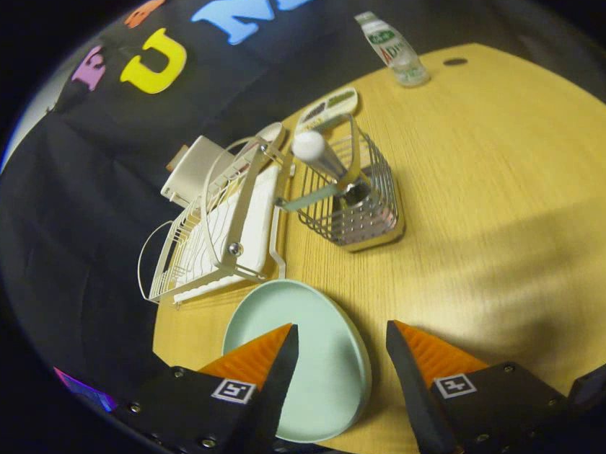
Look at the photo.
Q: Out of the spot at pixel (472, 202) and the spot at pixel (179, 231), which one is the farther away?
A: The spot at pixel (179, 231).
Q: Please compute the straight-line distance between the spot at pixel (400, 367) and the spot at pixel (521, 216). Round it.
A: 15 cm.
Q: How far is the spot at pixel (492, 212) from where the picture was taken? Round it.
A: 14 cm.
Q: Guess how far the spot at pixel (521, 216) is from the lens. Round it.
A: 12 cm.
